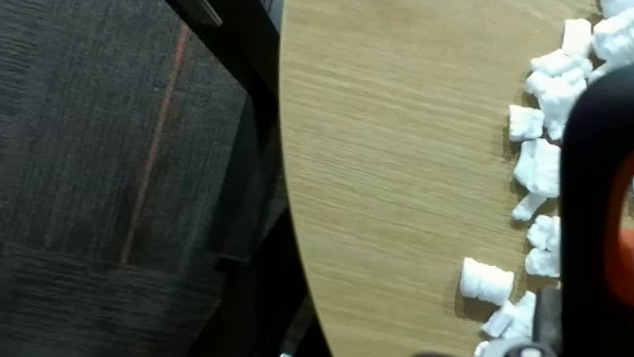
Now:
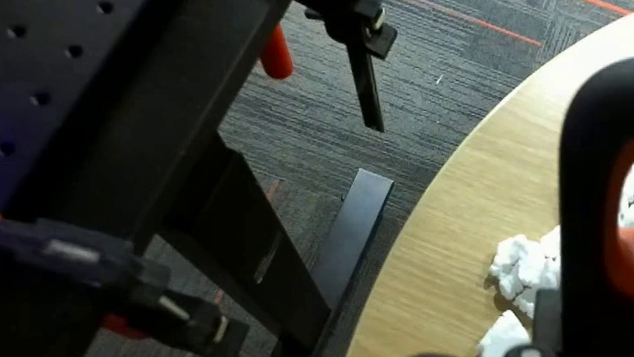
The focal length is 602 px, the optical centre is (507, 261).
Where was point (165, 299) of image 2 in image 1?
out of view
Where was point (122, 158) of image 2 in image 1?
out of view
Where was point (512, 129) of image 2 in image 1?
out of view
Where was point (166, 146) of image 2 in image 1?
out of view
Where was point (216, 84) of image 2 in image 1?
out of view
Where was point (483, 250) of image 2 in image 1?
out of view
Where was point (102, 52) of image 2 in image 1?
out of view
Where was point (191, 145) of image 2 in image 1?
out of view
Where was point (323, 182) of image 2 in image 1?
out of view
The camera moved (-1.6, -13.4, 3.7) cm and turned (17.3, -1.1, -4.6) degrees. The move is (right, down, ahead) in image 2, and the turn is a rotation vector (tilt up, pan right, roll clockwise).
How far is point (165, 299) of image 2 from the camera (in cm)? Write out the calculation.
Same point in image 1: out of view, so can't triangulate
Estimated depth: about 27.3 cm
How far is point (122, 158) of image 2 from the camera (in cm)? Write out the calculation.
Same point in image 1: out of view, so can't triangulate
Estimated depth: about 27.0 cm
